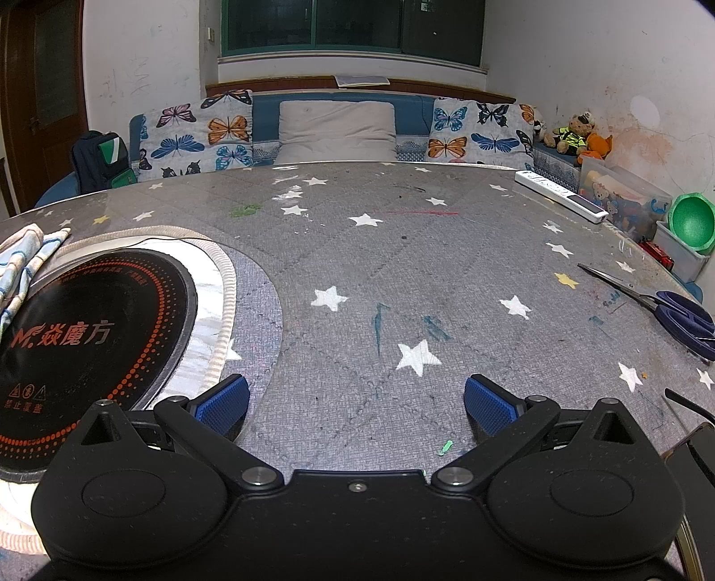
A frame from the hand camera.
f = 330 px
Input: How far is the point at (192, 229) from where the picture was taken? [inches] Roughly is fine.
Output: approximately 12 in
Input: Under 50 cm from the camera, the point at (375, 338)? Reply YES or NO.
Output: YES
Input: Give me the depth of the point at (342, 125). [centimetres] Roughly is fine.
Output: approximately 150 cm
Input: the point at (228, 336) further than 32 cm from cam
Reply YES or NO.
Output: NO
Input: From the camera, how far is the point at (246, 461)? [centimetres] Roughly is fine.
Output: approximately 6 cm
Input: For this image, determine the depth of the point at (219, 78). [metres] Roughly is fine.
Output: approximately 1.81 m
